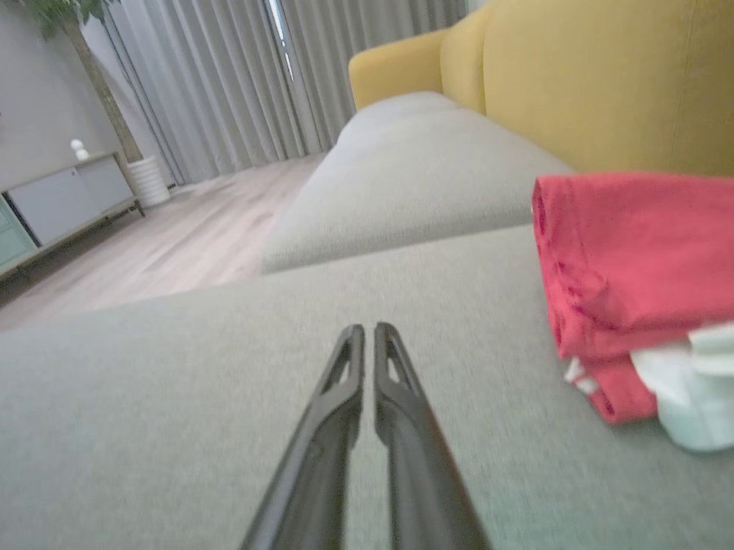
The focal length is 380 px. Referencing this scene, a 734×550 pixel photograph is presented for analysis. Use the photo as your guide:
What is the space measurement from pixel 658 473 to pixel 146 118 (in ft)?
14.215

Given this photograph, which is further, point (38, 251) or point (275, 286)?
point (38, 251)

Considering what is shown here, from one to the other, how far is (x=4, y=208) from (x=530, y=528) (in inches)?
102.67

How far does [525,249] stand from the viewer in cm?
33.8

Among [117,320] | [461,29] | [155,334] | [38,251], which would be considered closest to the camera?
[155,334]

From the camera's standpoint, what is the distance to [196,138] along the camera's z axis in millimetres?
3626

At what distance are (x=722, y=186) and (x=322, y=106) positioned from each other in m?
3.595

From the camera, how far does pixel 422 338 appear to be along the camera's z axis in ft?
0.809

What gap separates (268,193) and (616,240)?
250.9 centimetres

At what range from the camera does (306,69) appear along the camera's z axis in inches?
130.75

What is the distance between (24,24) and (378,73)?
7.852 feet

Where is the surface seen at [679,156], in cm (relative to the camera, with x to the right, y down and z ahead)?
(38.4, -14.5, 46.5)

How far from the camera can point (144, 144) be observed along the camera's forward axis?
133.92 inches

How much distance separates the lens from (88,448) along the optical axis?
22.4 centimetres

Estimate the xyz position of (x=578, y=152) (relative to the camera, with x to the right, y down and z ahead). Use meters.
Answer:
(0.361, -0.209, 0.658)

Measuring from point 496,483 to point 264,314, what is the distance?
23.3cm

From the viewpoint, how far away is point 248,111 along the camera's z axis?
3503mm

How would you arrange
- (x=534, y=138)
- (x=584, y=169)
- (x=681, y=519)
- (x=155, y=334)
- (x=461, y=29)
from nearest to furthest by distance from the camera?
1. (x=681, y=519)
2. (x=155, y=334)
3. (x=584, y=169)
4. (x=534, y=138)
5. (x=461, y=29)

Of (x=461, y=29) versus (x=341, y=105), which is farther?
(x=341, y=105)

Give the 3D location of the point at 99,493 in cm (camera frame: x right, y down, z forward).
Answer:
(-14.7, 12.0, 19.2)

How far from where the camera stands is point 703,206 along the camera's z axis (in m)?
0.199

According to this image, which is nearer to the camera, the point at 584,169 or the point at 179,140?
the point at 584,169

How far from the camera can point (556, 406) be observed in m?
0.181
